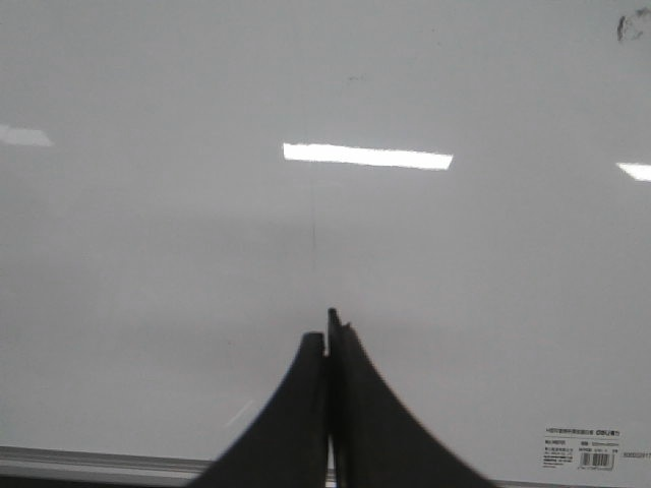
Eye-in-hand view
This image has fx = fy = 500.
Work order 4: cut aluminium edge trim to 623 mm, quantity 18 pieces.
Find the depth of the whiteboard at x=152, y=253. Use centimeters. 31.2 centimeters
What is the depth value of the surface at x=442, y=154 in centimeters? 30.4 centimeters
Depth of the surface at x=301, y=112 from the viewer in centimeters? 30.4 centimeters
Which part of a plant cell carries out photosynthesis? The chloroplast
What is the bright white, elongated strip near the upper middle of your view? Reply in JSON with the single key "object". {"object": "light reflection"}
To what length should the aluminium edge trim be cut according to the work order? The trim should be cut to 623 mm.
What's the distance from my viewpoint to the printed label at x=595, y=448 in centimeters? 32.3 centimeters
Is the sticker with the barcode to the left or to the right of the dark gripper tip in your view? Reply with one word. Right
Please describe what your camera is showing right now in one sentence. A blank, glossy pale board with bright light reflections, a small sticker in its lower right corner, and a dark pointed gripper in front of it.
